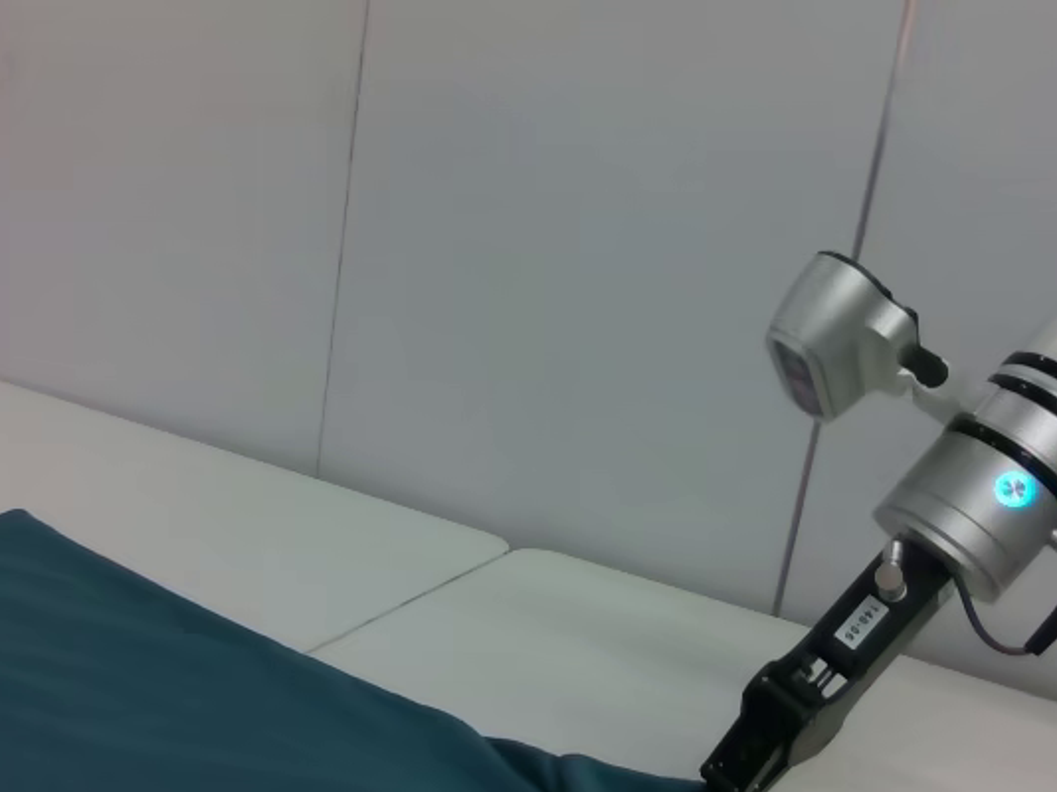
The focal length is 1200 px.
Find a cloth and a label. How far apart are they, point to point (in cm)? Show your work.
Cloth: at (68, 761), depth: about 50.1 cm
Label: at (869, 614), depth: about 47.5 cm
Gap in the image plane: about 32.8 cm
Depth gap = 50.1 - 47.5 = 2.6 cm
Distance = sqrt(gap in the image plane^2 + depth gap^2) = sqrt(32.8^2 + 2.6^2) = 32.9 cm
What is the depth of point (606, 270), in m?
0.840
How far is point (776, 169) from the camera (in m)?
0.778
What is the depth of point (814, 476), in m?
0.801
